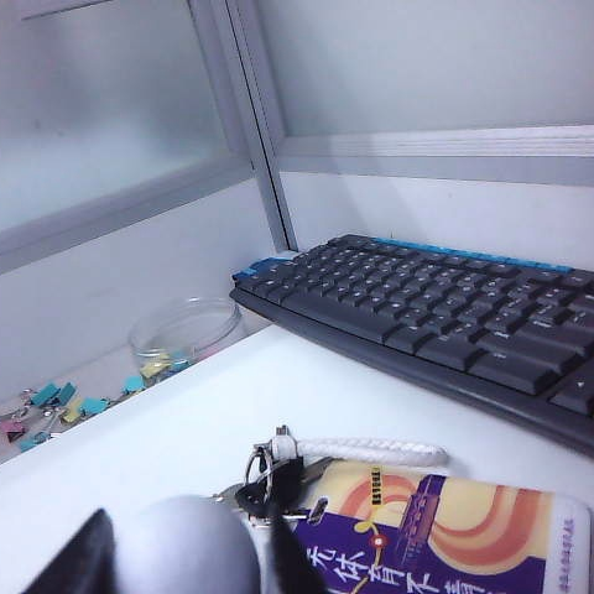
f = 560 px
* **the black keyboard at (462, 322) left-right offset (mm):** right: 132
* **gap fingertips the purple card at (437, 526) (mm):** 170
